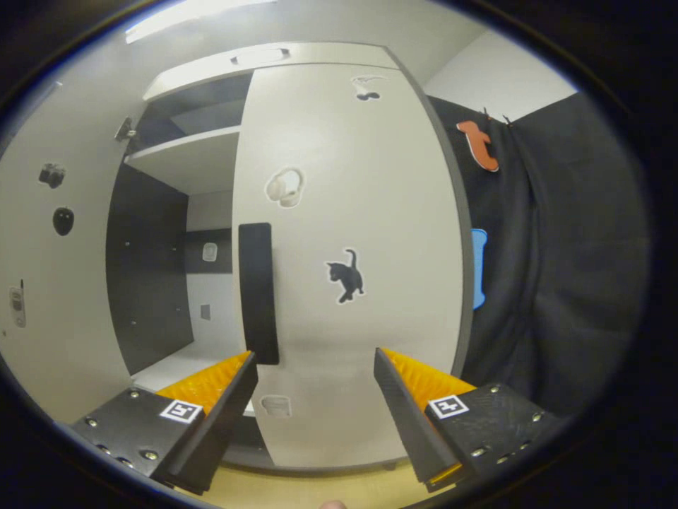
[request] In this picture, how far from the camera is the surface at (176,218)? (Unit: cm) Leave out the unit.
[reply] 42.3
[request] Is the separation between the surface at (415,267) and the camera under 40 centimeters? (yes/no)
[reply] Yes
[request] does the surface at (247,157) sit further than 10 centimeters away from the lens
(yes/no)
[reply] Yes
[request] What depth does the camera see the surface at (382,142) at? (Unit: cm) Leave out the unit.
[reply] 23.1
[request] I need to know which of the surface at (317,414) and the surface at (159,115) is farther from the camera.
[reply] surface at (159,115)
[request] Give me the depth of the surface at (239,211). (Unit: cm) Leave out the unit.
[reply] 21.3
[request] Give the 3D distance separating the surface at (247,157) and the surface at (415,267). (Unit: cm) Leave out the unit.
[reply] 22.8
